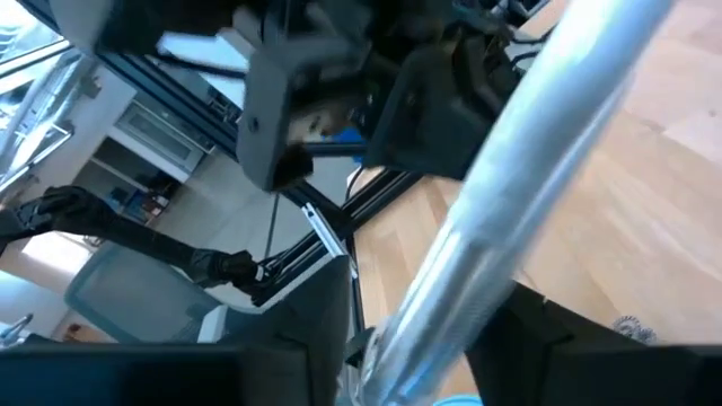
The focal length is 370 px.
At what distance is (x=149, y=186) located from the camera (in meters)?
5.02

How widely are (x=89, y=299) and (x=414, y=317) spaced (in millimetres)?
1552

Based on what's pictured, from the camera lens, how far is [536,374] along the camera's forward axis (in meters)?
0.06

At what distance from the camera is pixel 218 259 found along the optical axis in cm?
71.7

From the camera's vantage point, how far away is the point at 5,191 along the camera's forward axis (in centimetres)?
446.9

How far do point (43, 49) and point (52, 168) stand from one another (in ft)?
5.52

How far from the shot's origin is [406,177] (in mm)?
638

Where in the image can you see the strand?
(634,329)

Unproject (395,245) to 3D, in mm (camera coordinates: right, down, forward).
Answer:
(51, 63, 582)

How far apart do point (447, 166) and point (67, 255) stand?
6083 millimetres

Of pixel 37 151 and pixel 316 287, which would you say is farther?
pixel 37 151

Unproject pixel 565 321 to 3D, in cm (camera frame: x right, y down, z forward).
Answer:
(3.6, 2.1, 6.4)

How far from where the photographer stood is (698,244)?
0.980ft

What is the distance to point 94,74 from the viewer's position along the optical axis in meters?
4.51

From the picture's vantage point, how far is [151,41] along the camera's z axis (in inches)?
5.98

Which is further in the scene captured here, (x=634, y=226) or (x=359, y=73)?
(x=634, y=226)

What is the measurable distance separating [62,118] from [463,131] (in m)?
5.88

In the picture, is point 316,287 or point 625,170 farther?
point 625,170
